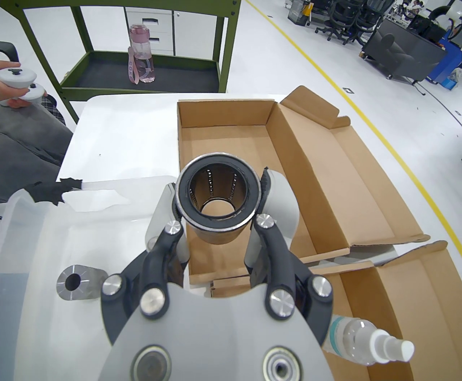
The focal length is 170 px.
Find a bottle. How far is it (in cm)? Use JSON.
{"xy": [138, 32], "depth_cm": 63.2}
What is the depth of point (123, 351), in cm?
4.5
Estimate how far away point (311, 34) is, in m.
2.96
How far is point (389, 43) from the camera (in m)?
2.10
